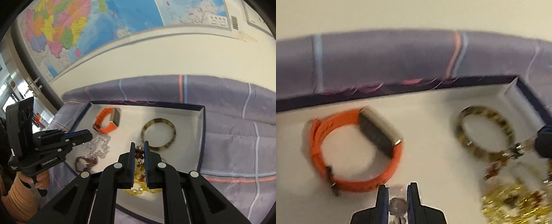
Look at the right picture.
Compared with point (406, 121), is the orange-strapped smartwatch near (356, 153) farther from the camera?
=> no
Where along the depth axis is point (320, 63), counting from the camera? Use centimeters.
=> about 21.8 cm
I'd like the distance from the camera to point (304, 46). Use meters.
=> about 0.206 m
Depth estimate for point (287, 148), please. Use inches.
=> about 6.4 in
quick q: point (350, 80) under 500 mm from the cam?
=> yes
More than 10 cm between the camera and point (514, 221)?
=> yes
